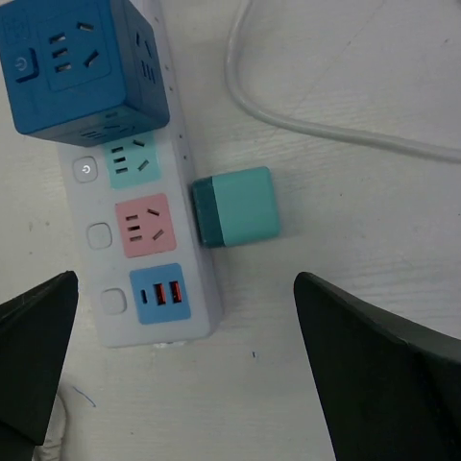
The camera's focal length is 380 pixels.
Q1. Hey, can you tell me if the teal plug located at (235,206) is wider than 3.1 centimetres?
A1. yep

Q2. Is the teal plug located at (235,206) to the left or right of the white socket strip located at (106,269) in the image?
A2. right

